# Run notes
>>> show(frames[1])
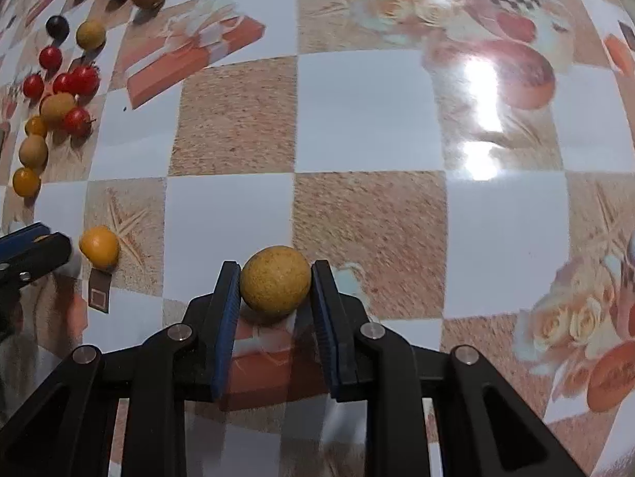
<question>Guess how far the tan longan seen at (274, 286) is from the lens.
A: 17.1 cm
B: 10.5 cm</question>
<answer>B</answer>
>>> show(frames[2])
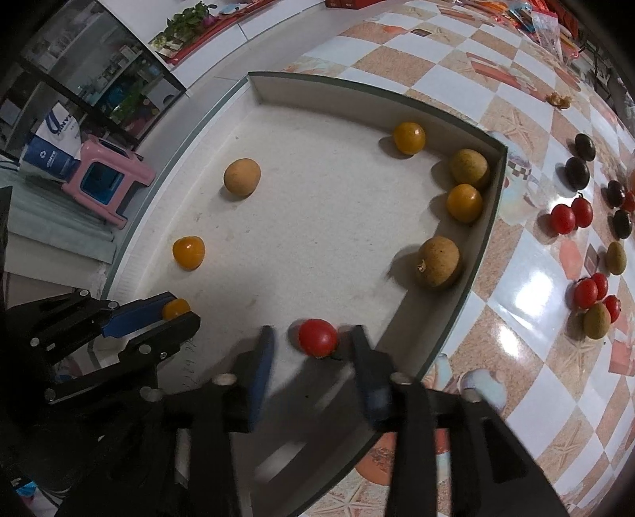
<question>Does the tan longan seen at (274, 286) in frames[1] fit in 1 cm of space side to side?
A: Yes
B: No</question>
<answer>B</answer>
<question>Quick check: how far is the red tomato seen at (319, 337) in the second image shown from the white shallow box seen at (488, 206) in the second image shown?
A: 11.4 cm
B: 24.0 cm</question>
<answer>A</answer>
